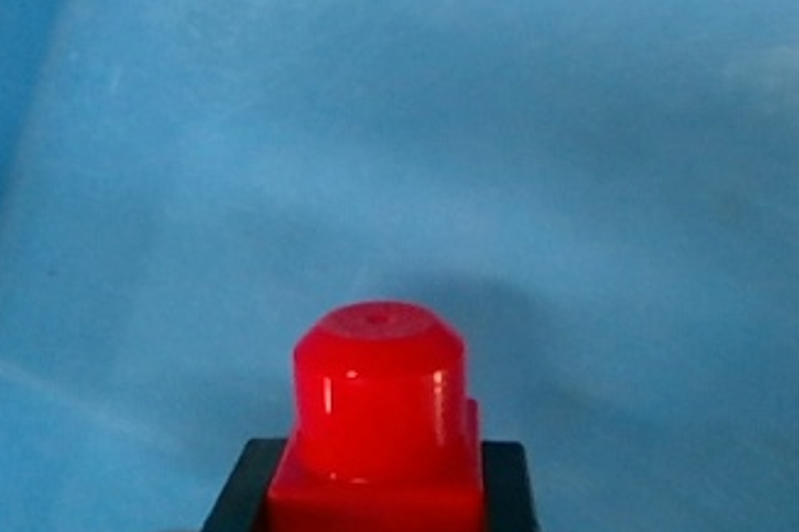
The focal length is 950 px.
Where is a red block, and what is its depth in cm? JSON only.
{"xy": [376, 508], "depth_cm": 13.6}
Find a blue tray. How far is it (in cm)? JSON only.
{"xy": [628, 67], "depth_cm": 17.5}
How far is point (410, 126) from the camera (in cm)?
18.0
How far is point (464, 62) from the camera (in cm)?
17.7
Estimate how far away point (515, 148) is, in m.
0.180
